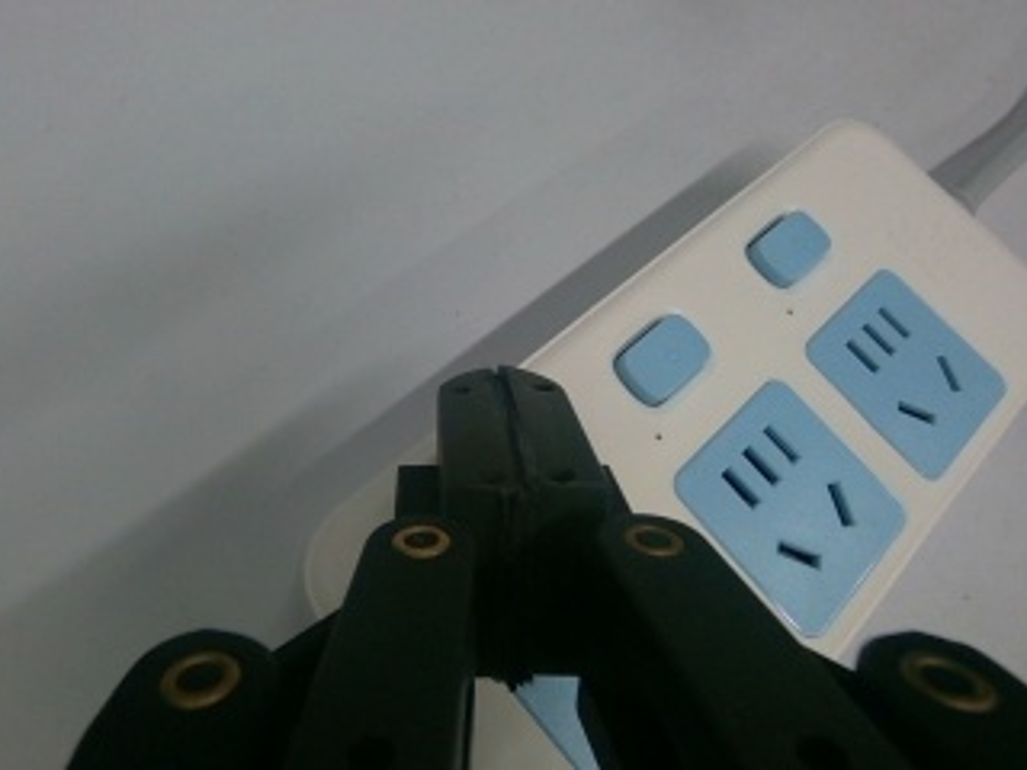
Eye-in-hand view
1. State which way the power strip must move sideways for it to be horizontally centred in the photo.
Left.
2. With the gripper fingers opening to 30 mm, is the blue switch button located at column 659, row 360 too wide to fit between them?
Nope.
3. the spot where the blue switch button located at column 659, row 360 is: what camera-relative move (left/right, up/down, forward/back) gets the power strip located at column 800, row 376 there?
Left 28 mm / up 3 mm / back 4 mm.
